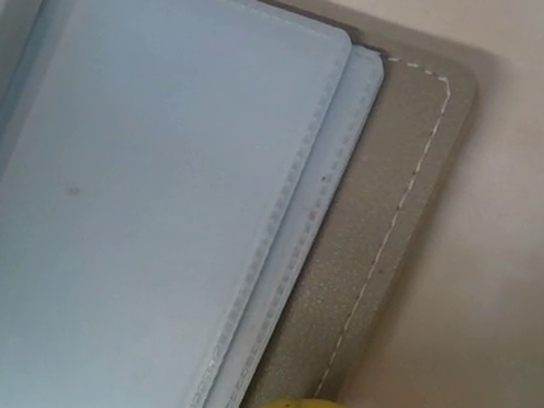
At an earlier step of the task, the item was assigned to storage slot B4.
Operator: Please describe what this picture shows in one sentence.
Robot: The picture shows a close-up of an open brownish-grey holder with pale stitching and translucent plastic sleeves, lying on a beige surface, with a small part of a yellow object at the bottom edge.
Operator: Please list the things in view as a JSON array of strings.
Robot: ["brownish-grey stitched cover", "translucent plastic sleeves", "beige surface", "part of a yellow object"]
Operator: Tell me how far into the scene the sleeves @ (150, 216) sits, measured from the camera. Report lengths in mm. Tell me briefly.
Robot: Roughly 103 millimeters from the viewpoint.
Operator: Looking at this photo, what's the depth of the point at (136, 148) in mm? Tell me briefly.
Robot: That's 106 millimeters.
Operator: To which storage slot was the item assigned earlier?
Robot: Slot B4
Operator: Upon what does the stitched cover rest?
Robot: On a beige surface
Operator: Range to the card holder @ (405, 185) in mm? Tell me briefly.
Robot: The camera is 94 millimeters from the card holder @ (405, 185).
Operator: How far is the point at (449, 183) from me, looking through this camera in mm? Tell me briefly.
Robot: That's 93 millimeters.
